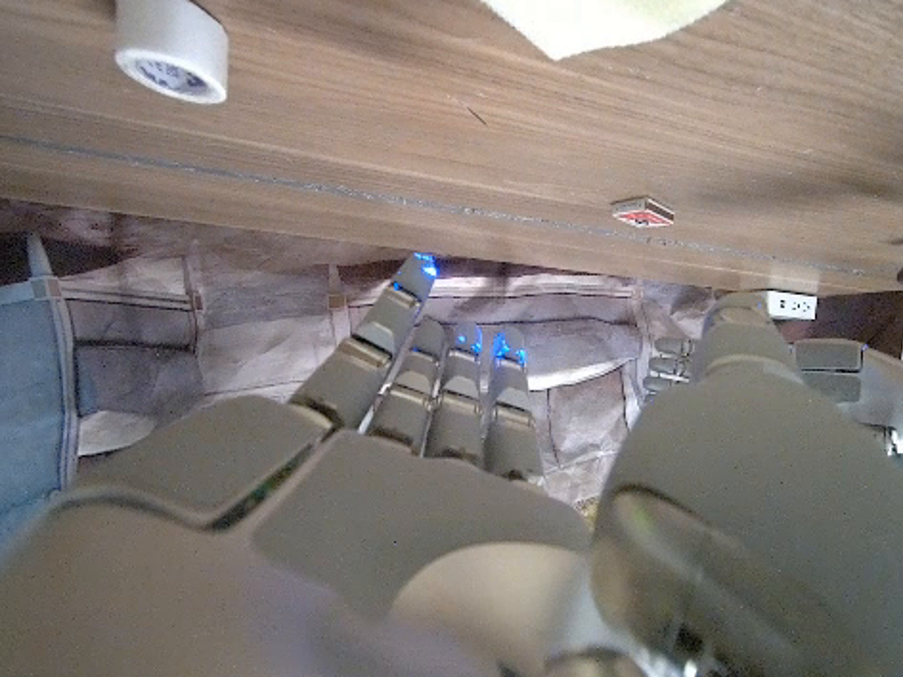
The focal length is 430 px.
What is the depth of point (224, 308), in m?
0.592
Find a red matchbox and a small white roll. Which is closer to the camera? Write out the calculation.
Red matchbox: pixel (645, 211), depth ≈ 38.5 cm
Small white roll: pixel (175, 39), depth ≈ 18.1 cm
Depths: 18.1 < 38.5
Answer: small white roll
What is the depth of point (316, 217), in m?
0.521
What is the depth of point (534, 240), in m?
0.569
